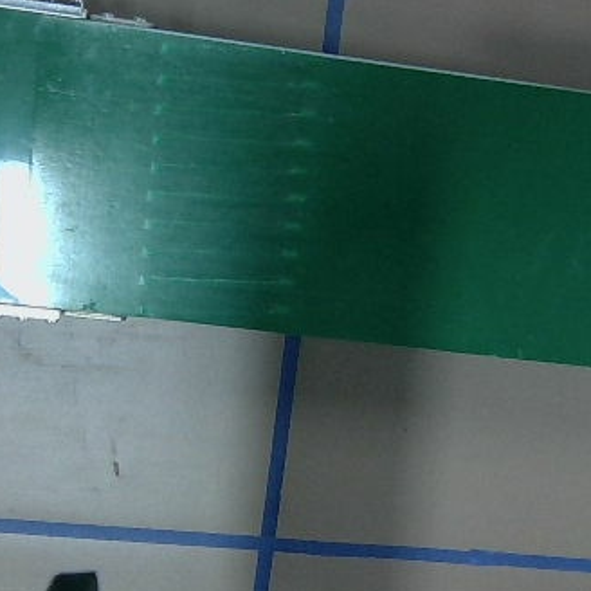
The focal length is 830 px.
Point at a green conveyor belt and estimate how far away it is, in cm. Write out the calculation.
Location: (110, 168)
Endpoints: (375, 341), (405, 67)
Span in pixels = √((405 − 375)² + (341 − 67)²) = 276 px
Actual span ≈ 14.9 cm
Depth = focal length × actual span / span in pixels = 830 × 14.9 / 276 = 44.8 cm
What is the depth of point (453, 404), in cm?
54.7
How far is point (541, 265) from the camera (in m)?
0.46
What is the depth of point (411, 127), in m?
0.45
